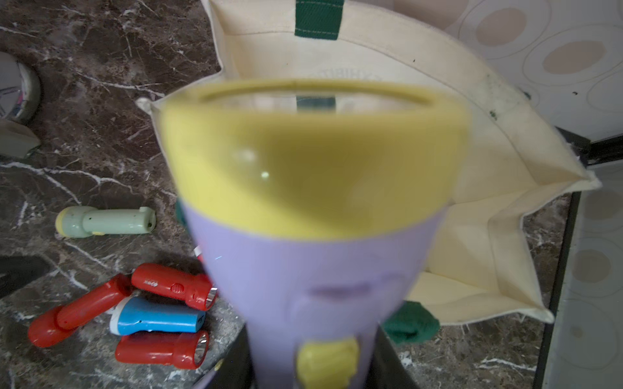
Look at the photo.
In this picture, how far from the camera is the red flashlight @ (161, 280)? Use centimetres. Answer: It's roughly 32.1 centimetres from the lens.
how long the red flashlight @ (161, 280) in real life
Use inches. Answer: I'd guess 5.0 inches.
